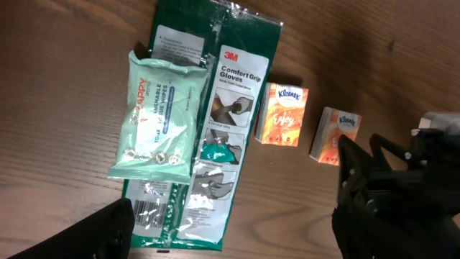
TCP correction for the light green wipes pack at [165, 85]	Left by 64 mm and up by 11 mm.
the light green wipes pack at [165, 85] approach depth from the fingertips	151 mm.
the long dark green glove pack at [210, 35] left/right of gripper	Left.
